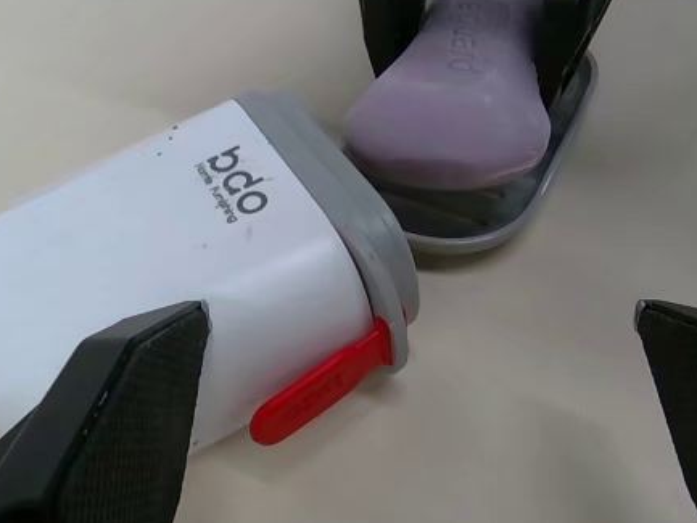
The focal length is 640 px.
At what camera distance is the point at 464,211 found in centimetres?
14.6

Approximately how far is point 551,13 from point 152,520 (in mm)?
123

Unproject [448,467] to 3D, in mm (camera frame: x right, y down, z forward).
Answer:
(18, 37, 112)

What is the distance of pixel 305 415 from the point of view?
11.5 cm

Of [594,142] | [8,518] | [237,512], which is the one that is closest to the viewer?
[8,518]

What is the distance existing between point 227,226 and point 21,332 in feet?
0.13

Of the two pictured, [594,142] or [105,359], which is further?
[594,142]

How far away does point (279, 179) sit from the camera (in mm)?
127

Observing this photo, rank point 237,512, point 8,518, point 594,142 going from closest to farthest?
point 8,518 < point 237,512 < point 594,142

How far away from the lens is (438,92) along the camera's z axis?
13.9 centimetres

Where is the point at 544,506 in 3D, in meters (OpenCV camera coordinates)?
(0.033, 0.041, 0.104)

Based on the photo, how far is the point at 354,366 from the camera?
117 millimetres

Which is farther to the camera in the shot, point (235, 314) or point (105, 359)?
point (235, 314)

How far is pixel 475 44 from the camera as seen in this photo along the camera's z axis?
0.483ft

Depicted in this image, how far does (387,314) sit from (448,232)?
36 millimetres

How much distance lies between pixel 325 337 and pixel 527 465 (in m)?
0.04

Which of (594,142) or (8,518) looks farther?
(594,142)

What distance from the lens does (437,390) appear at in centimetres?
12.3

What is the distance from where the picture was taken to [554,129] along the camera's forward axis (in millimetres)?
167

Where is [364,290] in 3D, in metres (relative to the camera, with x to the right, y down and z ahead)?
(0.003, 0.005, 0.116)

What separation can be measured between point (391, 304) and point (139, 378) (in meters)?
0.05

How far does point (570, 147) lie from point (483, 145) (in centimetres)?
4.1

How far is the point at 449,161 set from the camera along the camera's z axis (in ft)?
0.45
